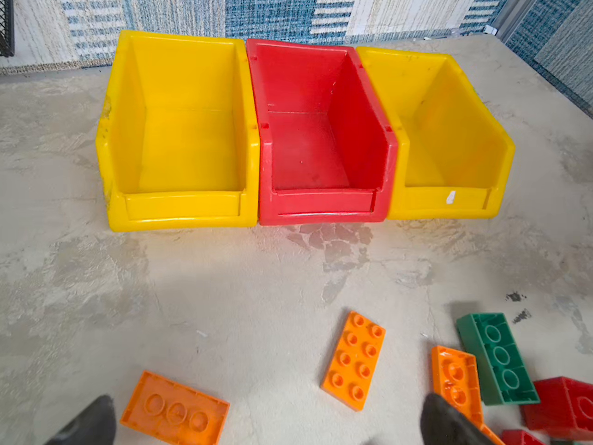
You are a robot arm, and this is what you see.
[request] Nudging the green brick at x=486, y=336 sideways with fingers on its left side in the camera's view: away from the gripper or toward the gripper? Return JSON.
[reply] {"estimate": "away from the gripper"}
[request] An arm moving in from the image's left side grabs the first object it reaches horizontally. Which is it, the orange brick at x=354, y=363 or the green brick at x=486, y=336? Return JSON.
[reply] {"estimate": "the orange brick"}
